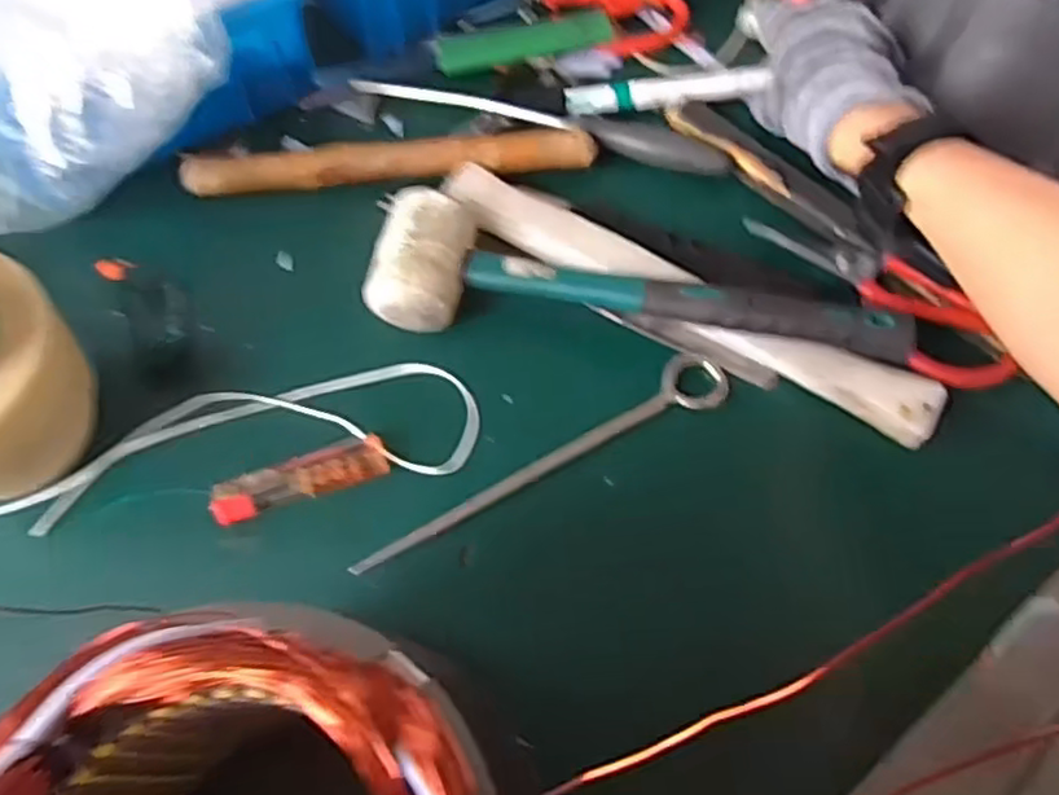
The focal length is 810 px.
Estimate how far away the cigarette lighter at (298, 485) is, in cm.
42.0
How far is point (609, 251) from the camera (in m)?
0.450
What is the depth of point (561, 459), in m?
0.432
